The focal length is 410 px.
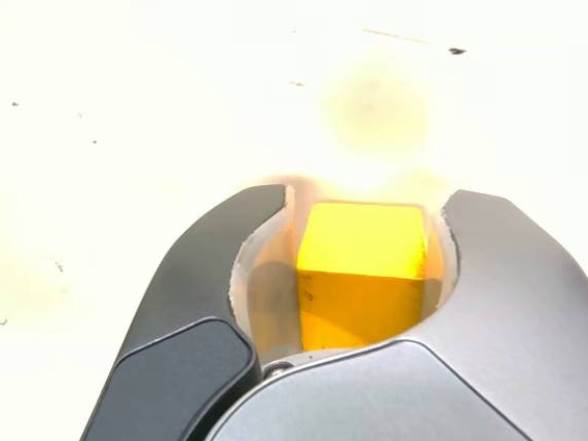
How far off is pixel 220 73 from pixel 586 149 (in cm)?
12.9

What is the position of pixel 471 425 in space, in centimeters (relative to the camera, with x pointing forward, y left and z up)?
(5.1, -2.3, -2.6)

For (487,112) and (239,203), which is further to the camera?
(487,112)

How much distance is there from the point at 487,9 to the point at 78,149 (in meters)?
0.16

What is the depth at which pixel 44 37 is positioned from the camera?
0.14m

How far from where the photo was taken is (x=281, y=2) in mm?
128

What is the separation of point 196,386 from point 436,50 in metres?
0.12

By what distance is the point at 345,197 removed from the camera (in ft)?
0.53

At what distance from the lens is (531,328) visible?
63 mm

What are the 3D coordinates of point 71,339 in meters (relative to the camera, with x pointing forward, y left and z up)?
(0.242, 0.135, -0.072)

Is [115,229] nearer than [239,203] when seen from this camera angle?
No

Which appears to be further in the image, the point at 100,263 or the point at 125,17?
the point at 100,263

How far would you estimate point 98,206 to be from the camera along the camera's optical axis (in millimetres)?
183

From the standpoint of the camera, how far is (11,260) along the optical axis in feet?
0.69

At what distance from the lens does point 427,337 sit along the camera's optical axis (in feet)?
0.21

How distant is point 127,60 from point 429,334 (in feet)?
0.45

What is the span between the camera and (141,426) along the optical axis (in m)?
0.06

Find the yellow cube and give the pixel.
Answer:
(363, 273)
